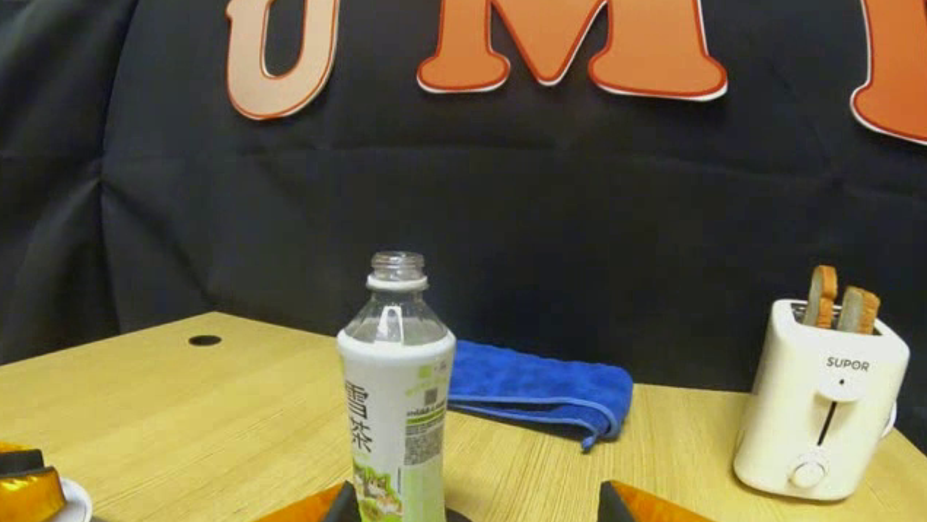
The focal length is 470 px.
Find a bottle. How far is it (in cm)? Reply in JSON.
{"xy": [394, 339], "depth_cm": 20.1}
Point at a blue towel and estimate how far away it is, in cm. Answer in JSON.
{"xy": [510, 385], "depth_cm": 50.1}
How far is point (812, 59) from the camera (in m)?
0.389
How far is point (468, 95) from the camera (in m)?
0.538
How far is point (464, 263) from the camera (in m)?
0.601
